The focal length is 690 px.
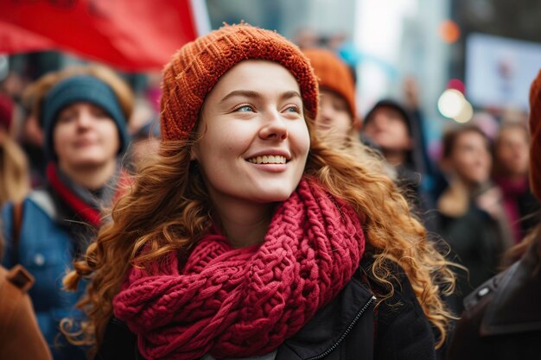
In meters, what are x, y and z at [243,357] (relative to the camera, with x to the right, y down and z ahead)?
(-0.09, 0.58, 2.28)

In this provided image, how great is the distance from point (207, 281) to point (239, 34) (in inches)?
35.3

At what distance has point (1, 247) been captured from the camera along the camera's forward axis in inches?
135

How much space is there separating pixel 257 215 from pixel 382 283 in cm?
54

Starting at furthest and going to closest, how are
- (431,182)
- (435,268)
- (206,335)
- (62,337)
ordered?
1. (431,182)
2. (62,337)
3. (435,268)
4. (206,335)

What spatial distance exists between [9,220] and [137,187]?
1.30 metres

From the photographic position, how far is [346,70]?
4.23m

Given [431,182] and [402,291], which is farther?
[431,182]

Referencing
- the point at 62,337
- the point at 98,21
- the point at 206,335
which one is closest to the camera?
the point at 206,335

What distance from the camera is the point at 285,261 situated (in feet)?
7.39

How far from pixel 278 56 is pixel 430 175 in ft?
13.0

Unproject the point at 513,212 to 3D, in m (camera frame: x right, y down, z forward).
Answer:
(1.98, 0.27, 5.65)

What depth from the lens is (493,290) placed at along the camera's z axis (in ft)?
8.39

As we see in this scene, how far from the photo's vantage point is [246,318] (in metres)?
2.22

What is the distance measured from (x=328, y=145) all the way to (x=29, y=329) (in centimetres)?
134

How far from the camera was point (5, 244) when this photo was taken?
3.61 m

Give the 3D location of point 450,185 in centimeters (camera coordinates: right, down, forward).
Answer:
(155, 4, 598)

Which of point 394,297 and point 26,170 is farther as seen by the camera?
point 26,170

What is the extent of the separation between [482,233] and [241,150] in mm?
2949

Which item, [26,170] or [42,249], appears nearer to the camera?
[42,249]

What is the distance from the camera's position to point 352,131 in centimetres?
354

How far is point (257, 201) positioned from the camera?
2531 millimetres

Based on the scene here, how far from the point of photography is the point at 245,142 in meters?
2.45
